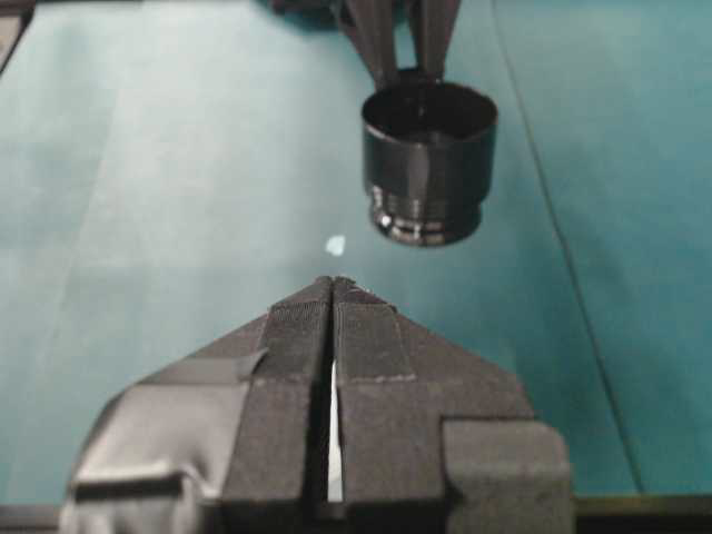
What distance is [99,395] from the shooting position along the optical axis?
0.43 meters

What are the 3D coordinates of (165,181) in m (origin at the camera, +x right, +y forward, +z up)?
(-0.143, 0.555, 0.074)

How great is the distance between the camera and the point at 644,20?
26.62 inches

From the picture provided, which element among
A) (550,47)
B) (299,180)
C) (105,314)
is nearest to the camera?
(105,314)

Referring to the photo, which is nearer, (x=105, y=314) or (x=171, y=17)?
(x=105, y=314)

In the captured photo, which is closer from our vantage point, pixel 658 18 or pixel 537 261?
pixel 537 261

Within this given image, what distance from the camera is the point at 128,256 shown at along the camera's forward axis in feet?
1.66

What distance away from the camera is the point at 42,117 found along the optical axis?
2.018 feet

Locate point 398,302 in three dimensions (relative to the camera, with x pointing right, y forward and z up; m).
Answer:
(0.031, 0.470, -0.016)

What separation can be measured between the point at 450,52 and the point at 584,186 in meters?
0.20

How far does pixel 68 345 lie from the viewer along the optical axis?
1.500 feet

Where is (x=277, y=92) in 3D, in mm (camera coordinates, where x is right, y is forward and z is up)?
(-64, 624, 160)

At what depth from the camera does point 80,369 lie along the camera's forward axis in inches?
17.51

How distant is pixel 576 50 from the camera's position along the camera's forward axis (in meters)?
0.65

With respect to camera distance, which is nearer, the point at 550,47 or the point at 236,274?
the point at 236,274

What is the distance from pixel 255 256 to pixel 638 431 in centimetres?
26.6

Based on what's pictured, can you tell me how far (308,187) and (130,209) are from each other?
5.23 inches

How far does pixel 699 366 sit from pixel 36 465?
0.39 meters

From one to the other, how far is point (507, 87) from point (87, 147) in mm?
353

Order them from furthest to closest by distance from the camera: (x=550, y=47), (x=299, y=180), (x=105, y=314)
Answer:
(x=550, y=47), (x=299, y=180), (x=105, y=314)

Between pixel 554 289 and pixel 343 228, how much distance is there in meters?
0.15

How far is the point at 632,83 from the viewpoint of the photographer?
612 millimetres

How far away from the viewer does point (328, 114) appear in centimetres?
60.2
